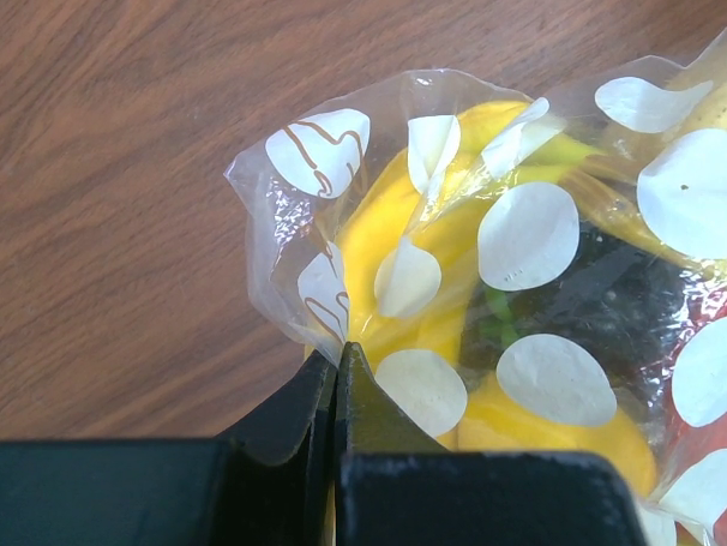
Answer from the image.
What is the distance between the camera and the bag seen at (528,233) (mm)? -> 148
what's the gap in depth from the surface at (493,490) to the surface at (638,71)
Report lengths in mm. -> 153
How much greater is the camera distance to the surface at (325,100) than to the surface at (472,163) (mm)? -> 42
Camera distance of the surface at (175,7) (mm)? -> 203
how far the bag seen at (528,233) from the surface at (415,55)
Report lengths in mm. -> 97
Find the distance between the surface at (386,37) and the camera. Report lengths in mm. -> 196
Compute the depth of the surface at (415,55) in camera coordinates. Report lengths in mm. -> 196
